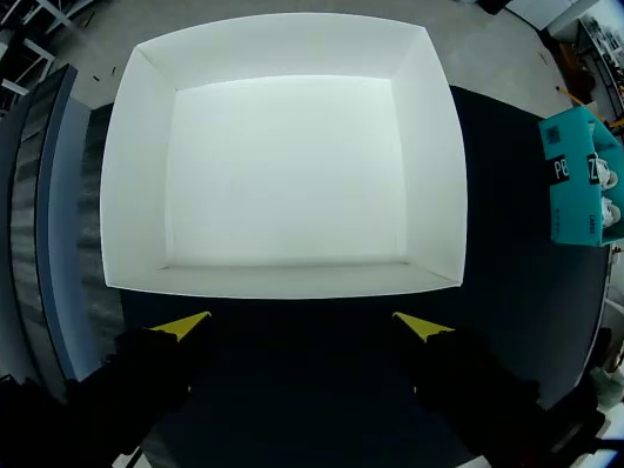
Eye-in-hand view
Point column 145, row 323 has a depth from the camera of 34.4 centimeters.
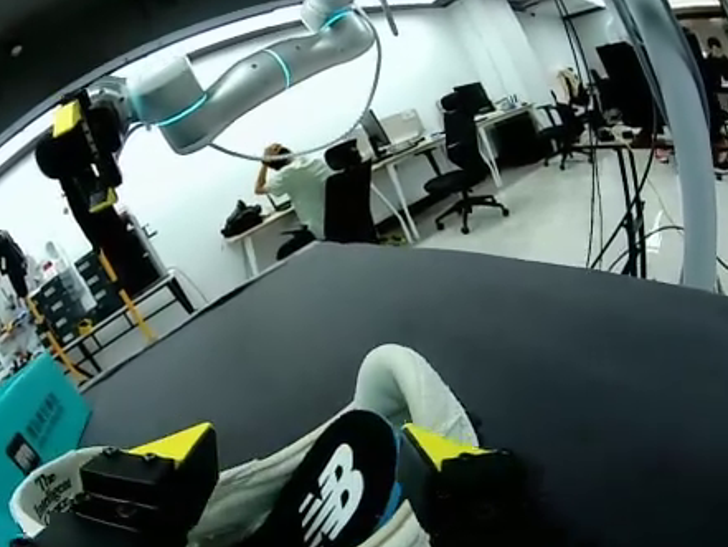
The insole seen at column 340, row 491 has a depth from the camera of 12.9 centimeters.
